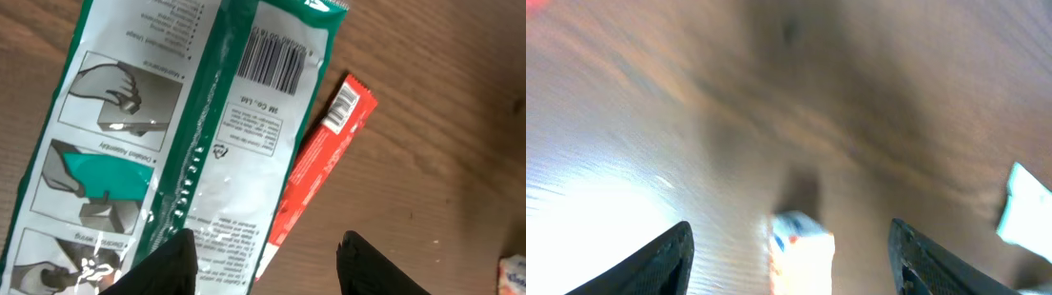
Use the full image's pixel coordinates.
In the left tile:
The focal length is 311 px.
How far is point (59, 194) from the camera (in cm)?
15.4
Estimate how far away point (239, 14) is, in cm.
17.5
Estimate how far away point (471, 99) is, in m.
0.257
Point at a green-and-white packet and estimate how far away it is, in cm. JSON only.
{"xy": [177, 128], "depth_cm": 16.8}
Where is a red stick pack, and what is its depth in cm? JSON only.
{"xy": [320, 165], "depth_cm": 20.8}
